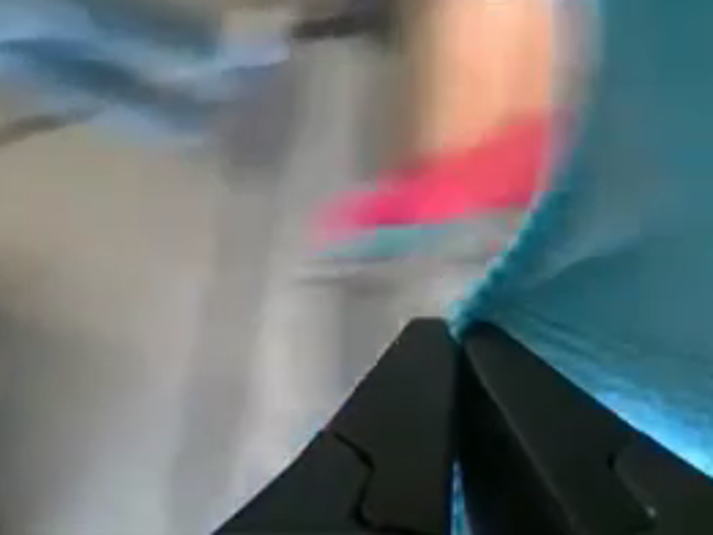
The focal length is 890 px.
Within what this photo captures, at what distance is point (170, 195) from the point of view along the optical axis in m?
2.730

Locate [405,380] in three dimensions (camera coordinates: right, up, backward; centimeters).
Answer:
(0.5, -1.1, -8.7)

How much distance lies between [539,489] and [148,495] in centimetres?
239.8

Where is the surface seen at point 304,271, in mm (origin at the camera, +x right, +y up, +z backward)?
(-122, -7, -2129)

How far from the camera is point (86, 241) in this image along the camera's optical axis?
2983 mm

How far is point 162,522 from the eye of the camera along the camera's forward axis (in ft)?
7.409

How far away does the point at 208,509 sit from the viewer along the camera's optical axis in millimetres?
2136

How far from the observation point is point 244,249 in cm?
233.3

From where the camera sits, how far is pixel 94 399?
2698mm

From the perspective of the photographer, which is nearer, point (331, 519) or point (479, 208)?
point (331, 519)

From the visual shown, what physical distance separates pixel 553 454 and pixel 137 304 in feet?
8.814

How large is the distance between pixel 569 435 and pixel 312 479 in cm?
2.2

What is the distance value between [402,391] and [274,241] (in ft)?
7.116

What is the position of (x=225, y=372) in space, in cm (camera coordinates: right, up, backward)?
(-32.3, -25.8, -223.2)

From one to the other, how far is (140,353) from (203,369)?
347mm

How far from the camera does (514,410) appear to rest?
8.0 cm

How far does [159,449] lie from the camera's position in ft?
7.730

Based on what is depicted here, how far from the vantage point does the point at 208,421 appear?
2.233 m

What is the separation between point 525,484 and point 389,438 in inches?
0.47
